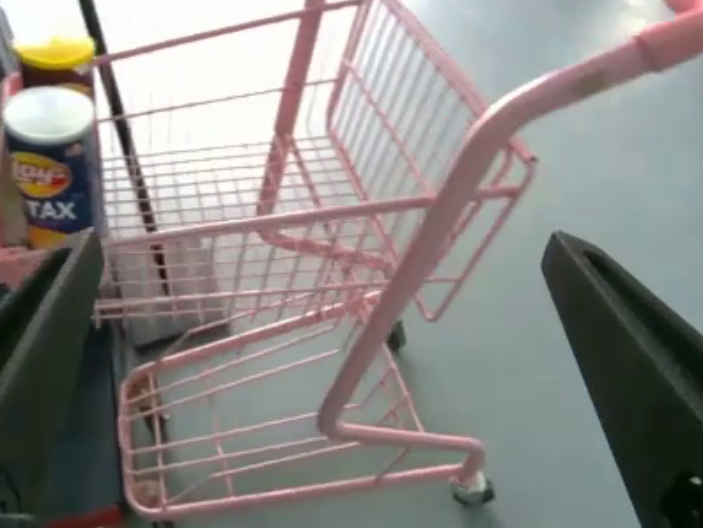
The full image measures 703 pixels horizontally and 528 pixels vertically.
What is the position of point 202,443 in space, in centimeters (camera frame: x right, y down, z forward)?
(-27.9, 33.6, 105.0)

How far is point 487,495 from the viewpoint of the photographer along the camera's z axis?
108.3cm

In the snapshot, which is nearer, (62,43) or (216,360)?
(62,43)

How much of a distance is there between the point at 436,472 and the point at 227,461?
0.372 m

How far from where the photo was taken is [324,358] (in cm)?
122.9

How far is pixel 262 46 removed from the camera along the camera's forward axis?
224.6 cm

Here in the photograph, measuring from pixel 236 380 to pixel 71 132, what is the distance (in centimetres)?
83.6

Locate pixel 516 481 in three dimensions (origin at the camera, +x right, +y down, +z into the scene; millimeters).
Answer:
(307, 414, 1149)

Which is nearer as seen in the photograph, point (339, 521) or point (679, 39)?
point (679, 39)

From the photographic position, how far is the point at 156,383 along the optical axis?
42.76 inches

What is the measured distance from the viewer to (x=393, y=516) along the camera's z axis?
1.067m

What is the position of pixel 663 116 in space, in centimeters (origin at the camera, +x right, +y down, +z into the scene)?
(102.4, -49.3, 208.7)

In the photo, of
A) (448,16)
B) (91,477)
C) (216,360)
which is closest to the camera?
(91,477)

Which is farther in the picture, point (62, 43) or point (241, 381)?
point (241, 381)

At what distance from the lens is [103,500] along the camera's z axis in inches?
34.06

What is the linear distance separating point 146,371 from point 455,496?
619 millimetres

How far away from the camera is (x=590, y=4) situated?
9.050 feet

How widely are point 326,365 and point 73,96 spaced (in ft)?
2.930

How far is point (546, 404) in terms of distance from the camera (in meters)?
1.263

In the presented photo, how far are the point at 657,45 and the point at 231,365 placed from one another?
36.01 inches

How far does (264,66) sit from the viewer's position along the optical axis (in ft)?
7.029

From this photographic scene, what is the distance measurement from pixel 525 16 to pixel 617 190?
1229mm

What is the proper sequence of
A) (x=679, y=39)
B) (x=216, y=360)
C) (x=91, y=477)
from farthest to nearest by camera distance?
(x=216, y=360)
(x=91, y=477)
(x=679, y=39)
